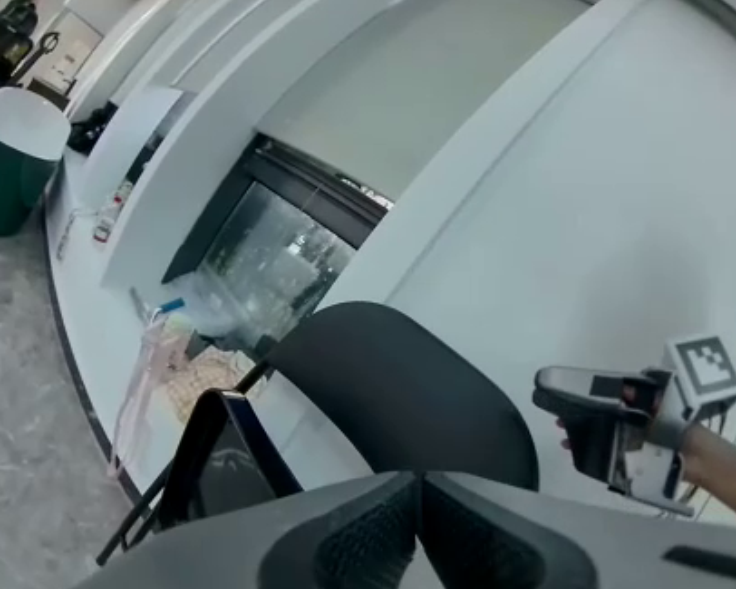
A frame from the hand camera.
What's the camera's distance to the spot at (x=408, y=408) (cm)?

Around 31.4 centimetres

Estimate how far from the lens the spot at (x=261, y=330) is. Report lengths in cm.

Around 94.8 centimetres

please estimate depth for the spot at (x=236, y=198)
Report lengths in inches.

Around 42.0 inches

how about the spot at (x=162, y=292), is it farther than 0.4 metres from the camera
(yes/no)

Yes

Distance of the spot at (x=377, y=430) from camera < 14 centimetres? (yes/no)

No

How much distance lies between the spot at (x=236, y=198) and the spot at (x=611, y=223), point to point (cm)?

Around 120.3 centimetres

